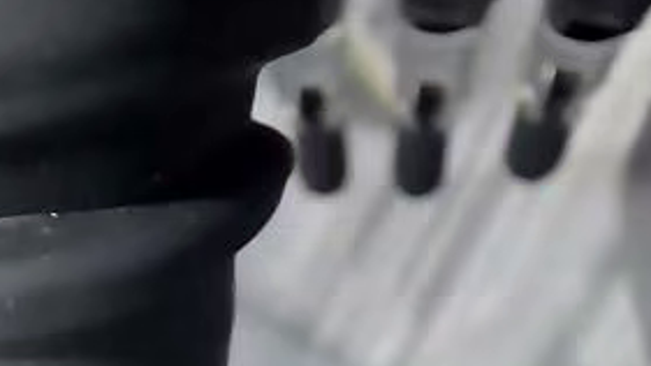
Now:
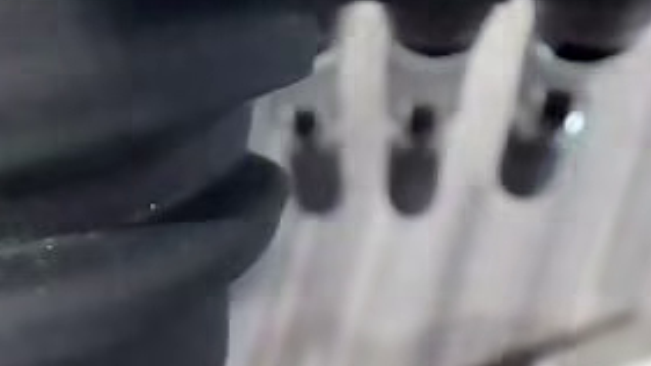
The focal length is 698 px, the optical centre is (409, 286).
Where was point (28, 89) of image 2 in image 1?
on the gripper
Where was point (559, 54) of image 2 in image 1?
on the gripper
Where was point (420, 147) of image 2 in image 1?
moved
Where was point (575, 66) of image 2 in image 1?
on the gripper
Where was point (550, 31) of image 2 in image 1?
on the gripper
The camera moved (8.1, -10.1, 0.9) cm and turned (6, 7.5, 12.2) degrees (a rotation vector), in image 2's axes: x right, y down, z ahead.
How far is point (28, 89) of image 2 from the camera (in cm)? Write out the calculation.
In image 1: it moves with the camera, so can't triangulate
Depth by eye ≈ 4.2 cm
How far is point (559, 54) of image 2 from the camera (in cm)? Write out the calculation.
In image 1: it moves with the camera, so can't triangulate
Depth by eye ≈ 12.4 cm
